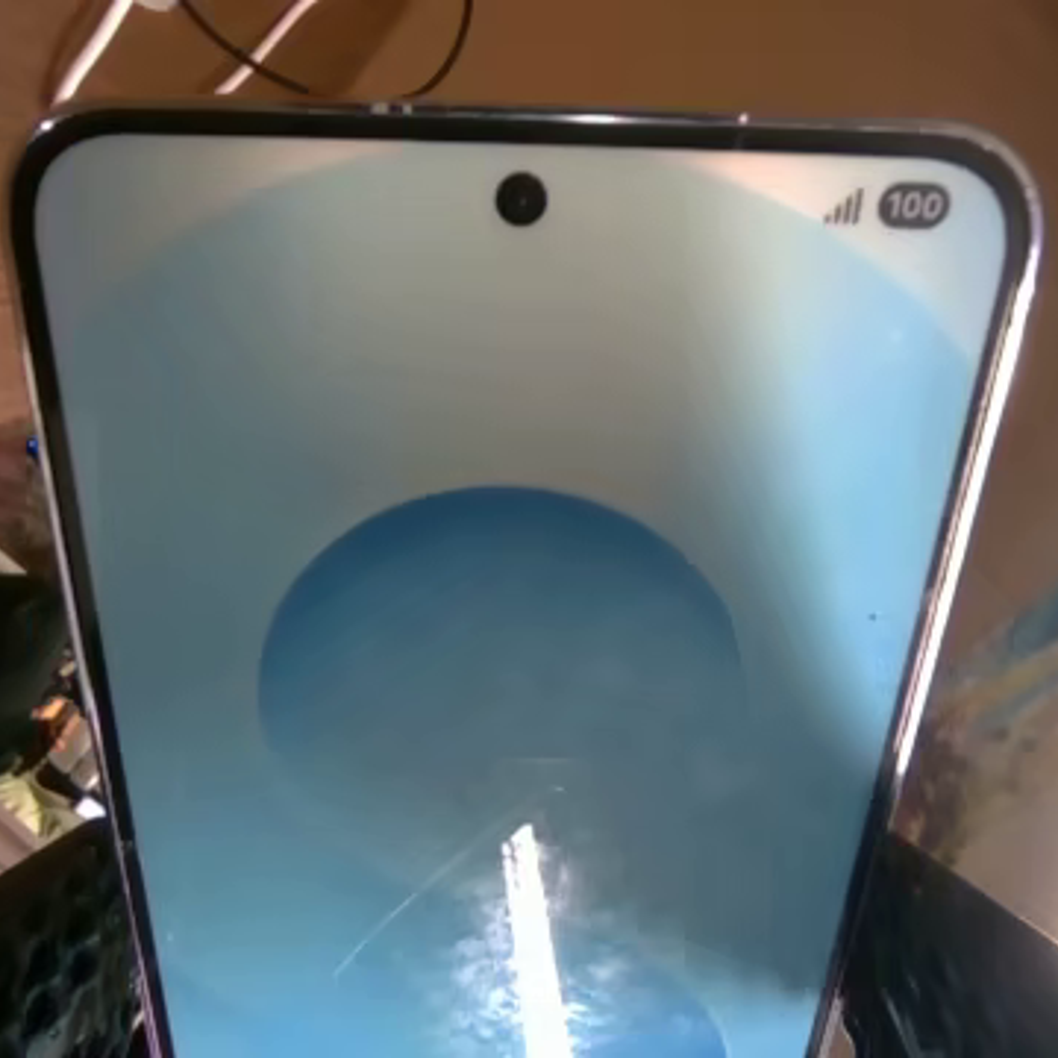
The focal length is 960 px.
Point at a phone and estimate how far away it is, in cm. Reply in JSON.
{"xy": [518, 386], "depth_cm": 7.2}
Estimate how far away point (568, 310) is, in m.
0.070
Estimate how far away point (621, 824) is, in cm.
8.6
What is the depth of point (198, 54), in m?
0.591
